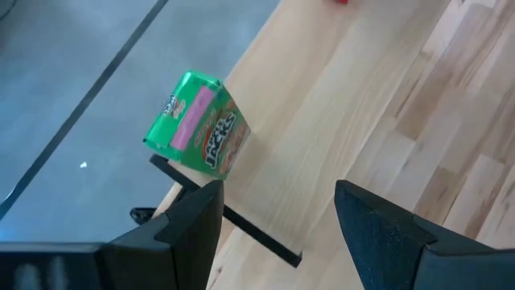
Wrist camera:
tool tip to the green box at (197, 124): 0.12 m
